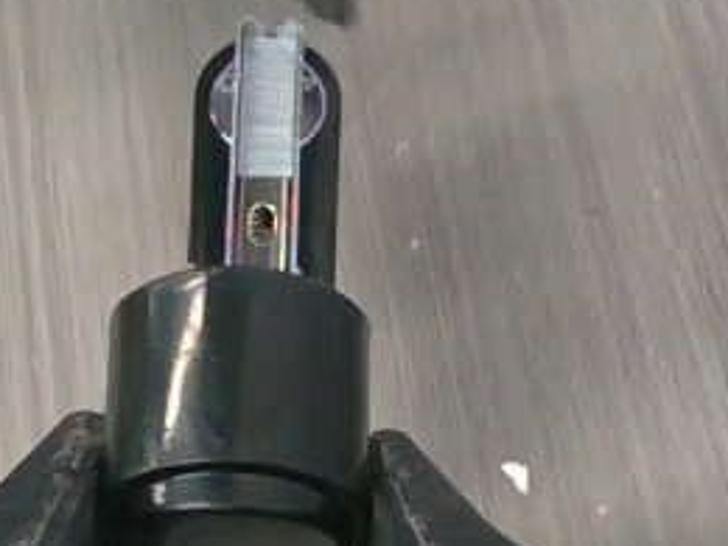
Q: Would you say the surface at [180, 379] is behind the surface at [625, 155], depth-wise, from the camera's view? (yes/no)
A: no
Q: Depth estimate for the surface at [289, 253], please. Give it in inches. Tell me briefly.
A: Estimated at 6.0 inches.
Q: How far away does the surface at [138, 435] sit from the point where this was shot (inches)? Answer in a sentence.
A: It's about 4.7 inches away.
Q: Give me the depth of the surface at [656, 247]. Give it in inches. Answer in a sentence.
A: Its depth is about 15.0 inches.
Q: What's the depth to the surface at [113, 491] (inches)? Answer in a sentence.
A: I'd estimate 4.8 inches.
Q: how far is the surface at [303, 205] from the surface at [289, 253] in real life
Give it in inches. Tell me briefly.
A: Somewhere around 0.4 inches.
Q: How far into the scene is the surface at [303, 205], counting from the camera (inches)? Answer in a sentence.
A: I'd say 6.3 inches.
Q: What's the distance between the surface at [625, 155] and the surface at [138, 435] (inches)? Answer in a sentence.
A: I'd say 11.6 inches.
